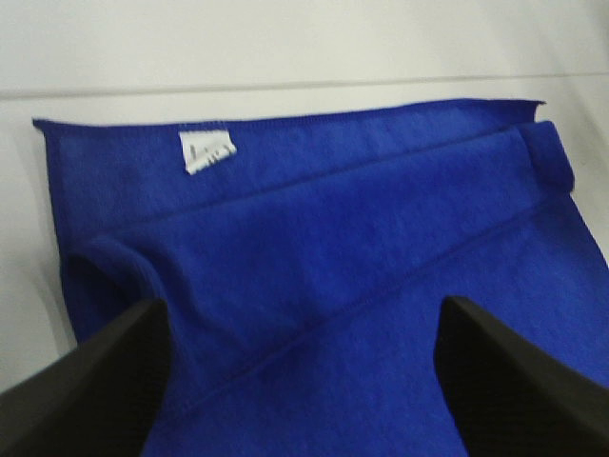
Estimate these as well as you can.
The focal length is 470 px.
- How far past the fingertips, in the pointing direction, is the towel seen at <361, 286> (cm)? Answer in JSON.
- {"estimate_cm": 10.9}
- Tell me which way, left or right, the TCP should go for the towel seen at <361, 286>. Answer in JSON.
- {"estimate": "right"}
